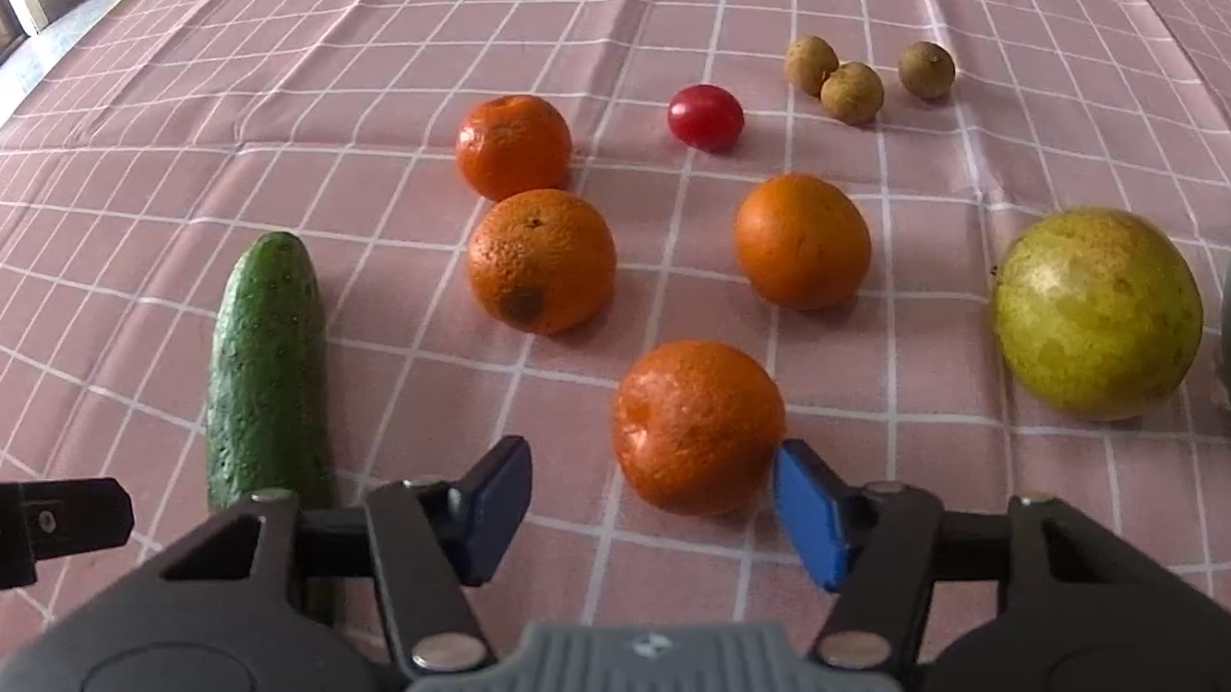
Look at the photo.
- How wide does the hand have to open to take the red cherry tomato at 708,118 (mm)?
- 30 mm
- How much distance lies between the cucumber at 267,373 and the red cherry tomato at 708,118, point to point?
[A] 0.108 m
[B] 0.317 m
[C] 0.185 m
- [C]
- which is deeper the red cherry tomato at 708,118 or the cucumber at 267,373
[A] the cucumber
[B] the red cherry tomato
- [B]
